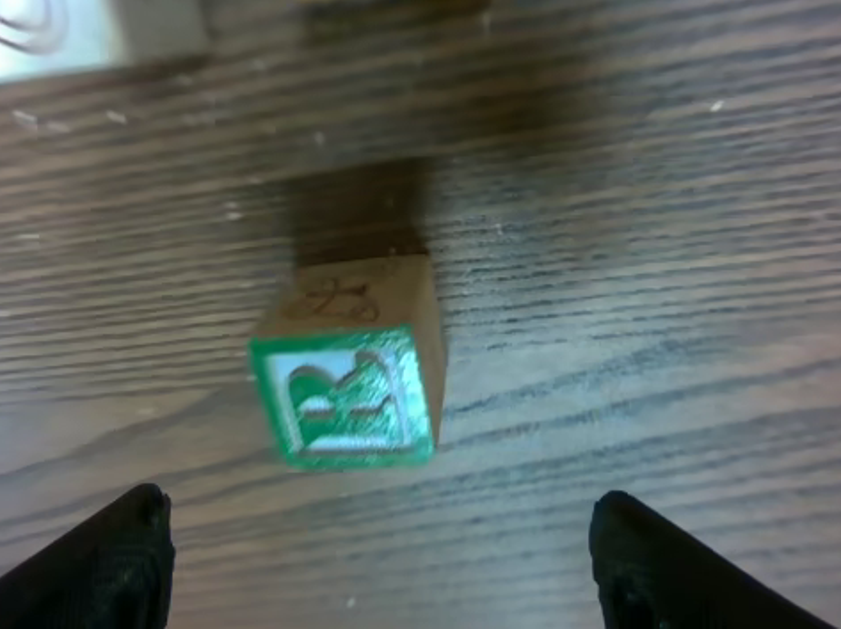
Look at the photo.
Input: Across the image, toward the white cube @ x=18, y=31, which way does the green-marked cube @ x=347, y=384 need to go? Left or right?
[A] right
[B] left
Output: B
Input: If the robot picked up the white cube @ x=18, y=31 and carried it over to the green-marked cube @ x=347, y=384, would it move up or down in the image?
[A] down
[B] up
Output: A
